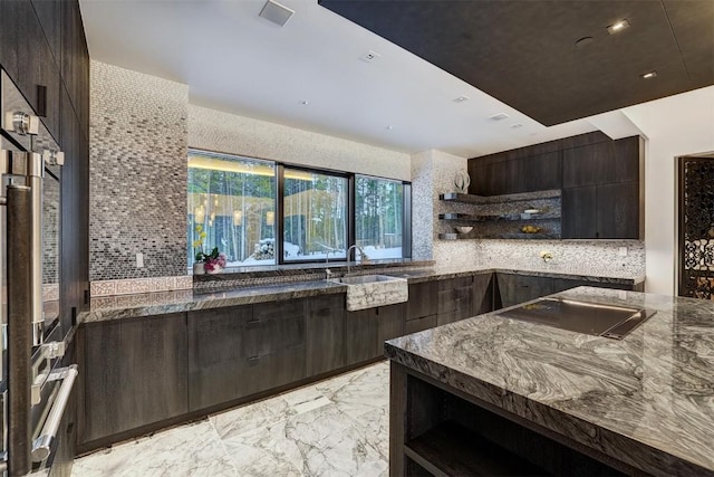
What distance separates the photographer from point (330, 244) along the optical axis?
14.5 feet

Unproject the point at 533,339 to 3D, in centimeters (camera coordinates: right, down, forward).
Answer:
(76, 43, 144)

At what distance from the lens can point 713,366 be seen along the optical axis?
1135mm

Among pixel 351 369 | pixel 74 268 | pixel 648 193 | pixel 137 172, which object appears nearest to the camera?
pixel 74 268

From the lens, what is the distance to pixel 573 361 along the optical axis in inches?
46.3

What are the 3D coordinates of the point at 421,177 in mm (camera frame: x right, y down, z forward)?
(986, -943, 5160)

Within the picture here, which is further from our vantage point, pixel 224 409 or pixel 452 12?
pixel 224 409

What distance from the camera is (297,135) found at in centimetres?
399

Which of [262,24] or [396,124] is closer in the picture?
[262,24]

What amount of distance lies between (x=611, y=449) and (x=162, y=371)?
2447mm

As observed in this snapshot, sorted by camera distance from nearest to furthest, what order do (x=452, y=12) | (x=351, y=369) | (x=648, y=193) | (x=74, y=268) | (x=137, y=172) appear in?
(x=452, y=12)
(x=74, y=268)
(x=137, y=172)
(x=351, y=369)
(x=648, y=193)

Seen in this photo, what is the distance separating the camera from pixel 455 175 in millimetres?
5445

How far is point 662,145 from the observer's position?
406 centimetres

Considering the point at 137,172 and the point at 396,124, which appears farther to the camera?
the point at 396,124

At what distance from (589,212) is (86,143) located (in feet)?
17.4

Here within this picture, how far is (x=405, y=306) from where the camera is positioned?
372cm

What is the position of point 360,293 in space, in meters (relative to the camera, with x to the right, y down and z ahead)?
(0.04, 0.53, 3.23)

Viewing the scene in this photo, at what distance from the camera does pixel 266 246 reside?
3.88m

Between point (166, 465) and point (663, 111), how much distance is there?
5923 millimetres

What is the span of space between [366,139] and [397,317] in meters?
2.31

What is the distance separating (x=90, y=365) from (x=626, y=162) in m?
5.60

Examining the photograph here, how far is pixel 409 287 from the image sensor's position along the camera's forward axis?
377cm

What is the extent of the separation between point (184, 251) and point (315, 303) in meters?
1.17
